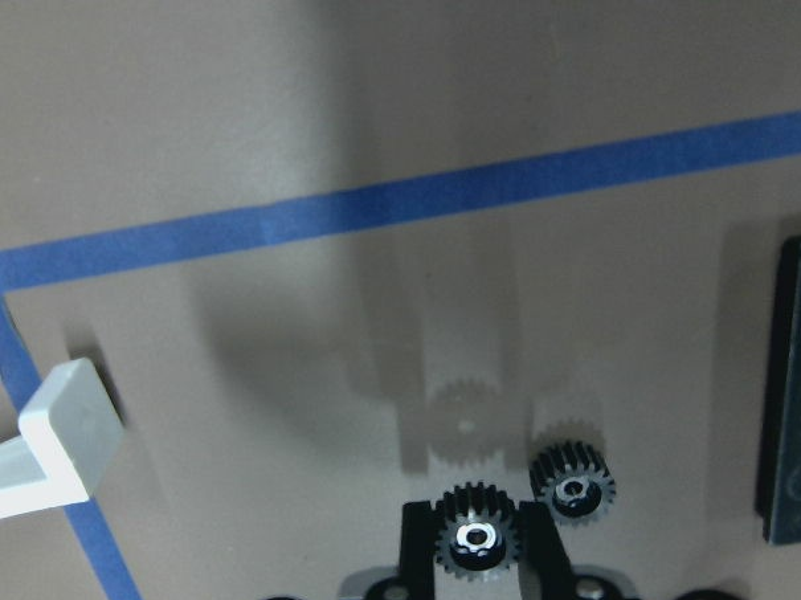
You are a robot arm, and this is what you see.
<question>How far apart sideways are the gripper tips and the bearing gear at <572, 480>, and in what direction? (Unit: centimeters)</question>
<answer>It comes to 2.6 centimeters right.</answer>
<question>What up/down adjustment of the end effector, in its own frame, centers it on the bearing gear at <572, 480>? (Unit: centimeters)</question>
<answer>Should be 1.4 centimeters up.</answer>
